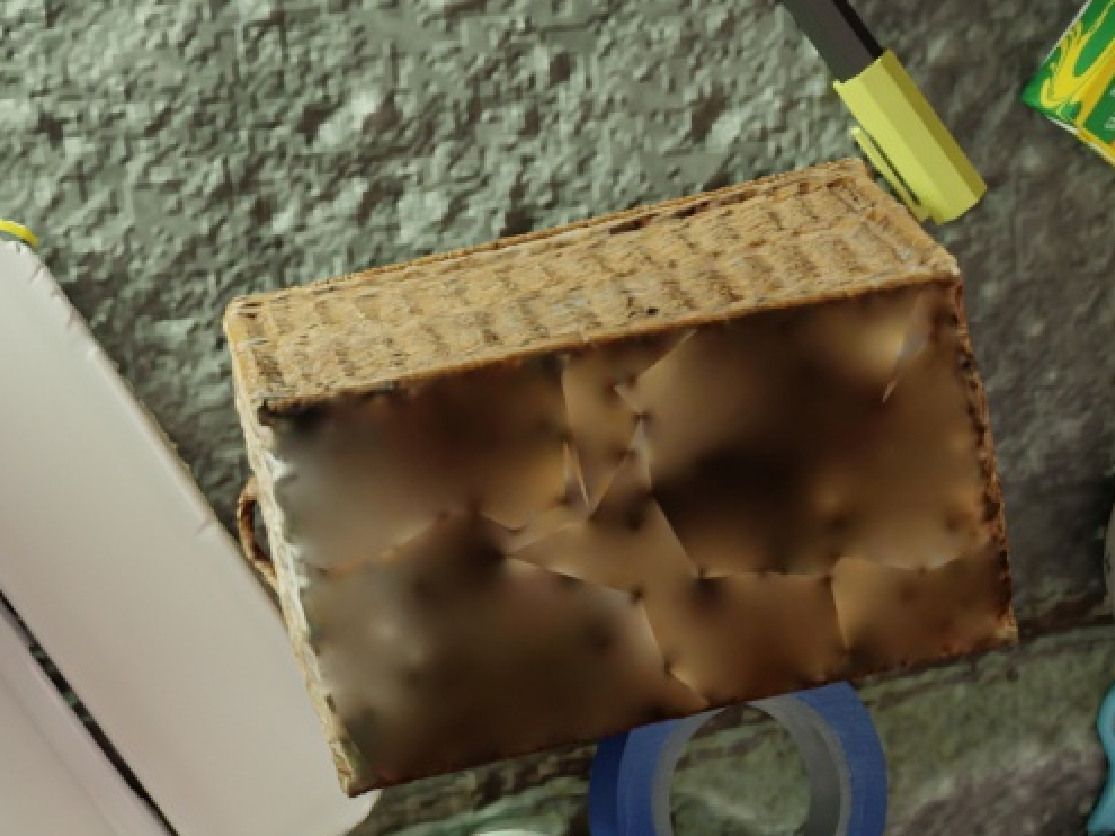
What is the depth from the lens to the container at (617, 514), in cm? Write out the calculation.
Opposite edges: (246, 550), (982, 385)
Actual size across the view: about 20.0 cm
Apparent size = sqrt((982 - 246)^2 + (550 - 385)^2) = 754 px
Focal length: about 2070 px
Distance = focal length * actual size / apparent size = 2070 * 20.0 / 754 = 54.9 cm
